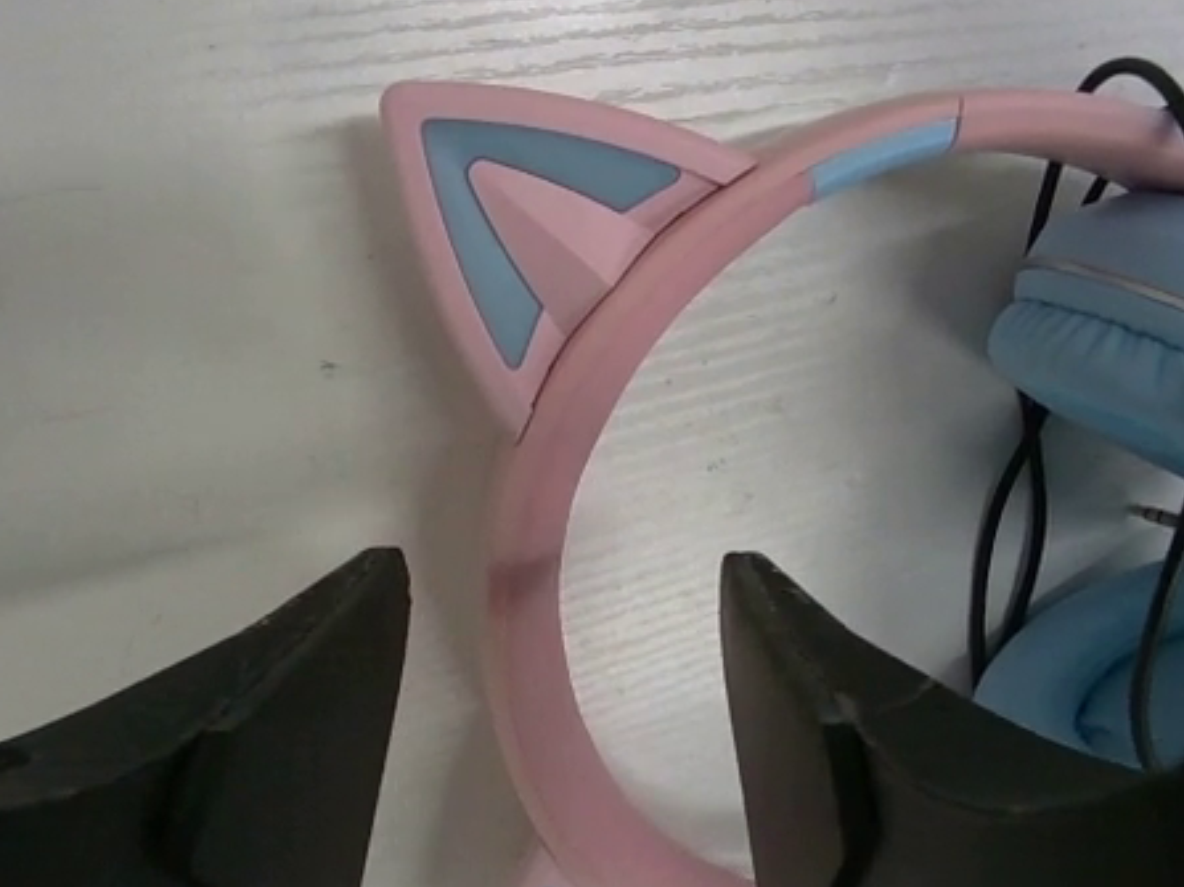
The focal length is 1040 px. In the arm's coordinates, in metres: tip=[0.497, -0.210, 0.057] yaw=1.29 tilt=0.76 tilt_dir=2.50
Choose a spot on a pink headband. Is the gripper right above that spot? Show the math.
Pink headband: pixel (573, 221)
Spot straight below the gripper: (553, 547)
Error right in the picture ≈ 0.002 m
Error up in the picture ≈ 0.050 m
Picture right, in the arm's axes = (cos(yaw), sin(yaw)) = (cos(1.29), sin(1.29)) = (0.277, 0.961)
Picture up, in the arm's axes = (-sin(yaw), cos(yaw)) = (-0.961, 0.277)
Move = error right × picture right + error up × picture up = 0.002 × (0.277, 0.961) + 0.050 × (-0.961, 0.277) = (-0.047, 0.016) m
Goal = tip + move = (0.497, -0.210) + (-0.047, 0.016) = (0.450, -0.194) m
Distance to move = √((-0.047)² + 0.016²) = 0.050 m
Lined up (within 0.02 m)? 0.050 ≥ 0.02, so no
